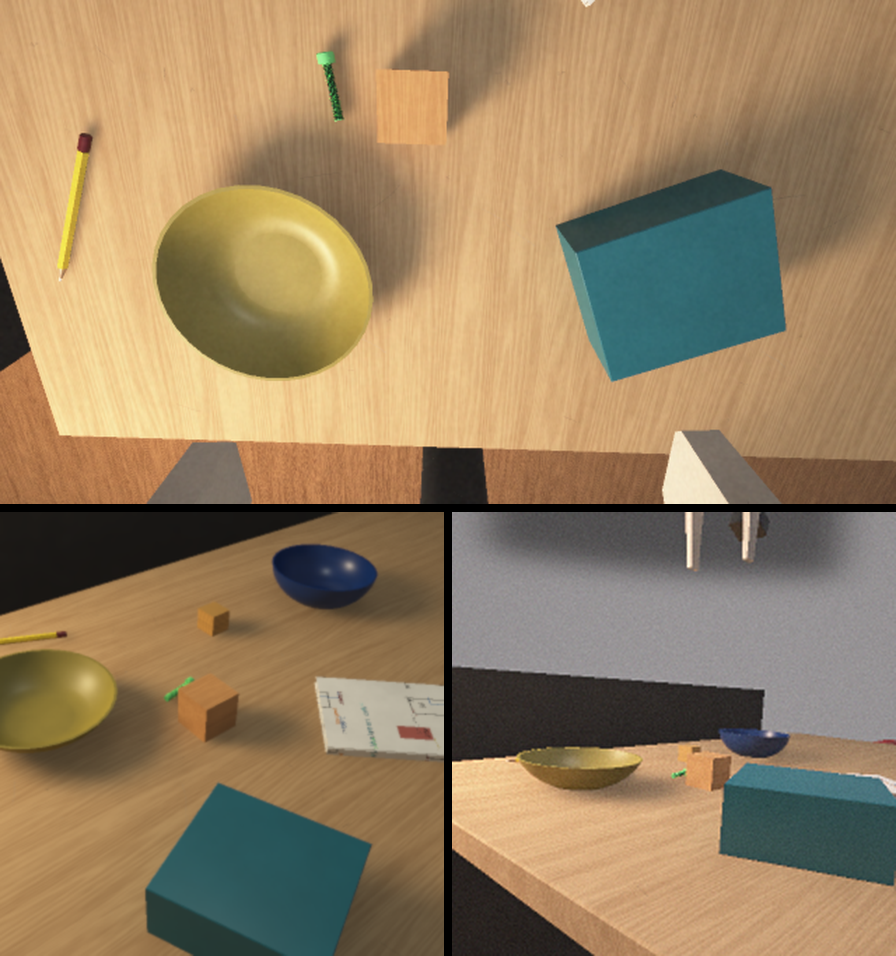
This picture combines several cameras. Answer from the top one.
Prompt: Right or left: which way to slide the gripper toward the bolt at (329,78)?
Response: left

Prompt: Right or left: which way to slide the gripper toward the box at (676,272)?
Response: right

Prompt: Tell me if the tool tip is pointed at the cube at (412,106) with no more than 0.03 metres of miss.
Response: no

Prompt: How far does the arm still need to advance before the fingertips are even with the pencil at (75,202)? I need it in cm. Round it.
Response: about 29 centimetres

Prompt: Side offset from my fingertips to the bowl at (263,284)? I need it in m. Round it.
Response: left by 0.16 metres

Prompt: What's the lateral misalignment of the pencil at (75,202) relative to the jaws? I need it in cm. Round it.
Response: left by 30 centimetres

